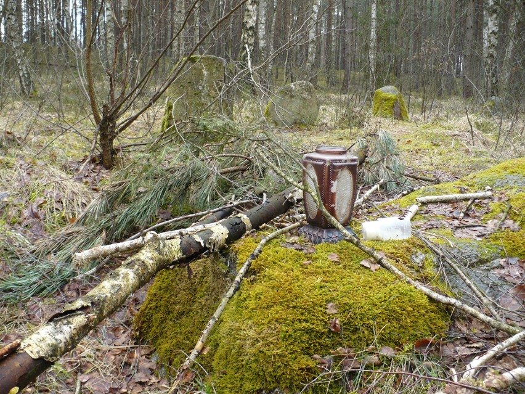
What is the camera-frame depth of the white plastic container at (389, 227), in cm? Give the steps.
Opposite edges: (362, 231), (411, 227)
Real size across the line of sight ≈ 34.3 cm
Apparent size = √((411 - 362)² + (231 - 227)²) = 49 px
Focal length ≈ 370 px
Depth = focal length × real size / apparent size = 370 × 34.3 / 49 = 259.0 cm
